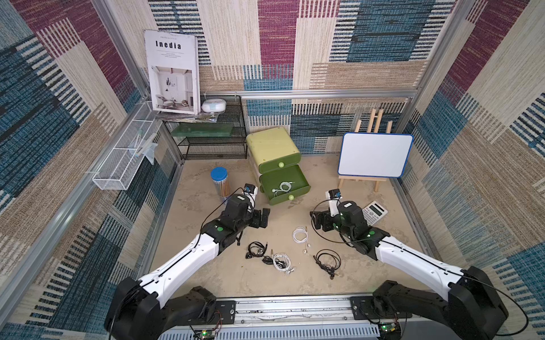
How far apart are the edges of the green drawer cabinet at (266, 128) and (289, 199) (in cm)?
35.7
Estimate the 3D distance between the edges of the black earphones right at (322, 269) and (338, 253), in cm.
9.1
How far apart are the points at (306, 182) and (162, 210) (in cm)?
72.4
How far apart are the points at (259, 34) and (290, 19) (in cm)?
12.0
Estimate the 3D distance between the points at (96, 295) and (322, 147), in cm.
115.0
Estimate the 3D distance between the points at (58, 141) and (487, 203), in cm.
125.3
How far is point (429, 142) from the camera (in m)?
0.92
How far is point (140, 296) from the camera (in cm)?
44.3
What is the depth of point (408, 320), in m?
0.72
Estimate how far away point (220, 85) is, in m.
0.94
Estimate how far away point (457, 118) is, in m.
0.78
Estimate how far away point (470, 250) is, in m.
0.74
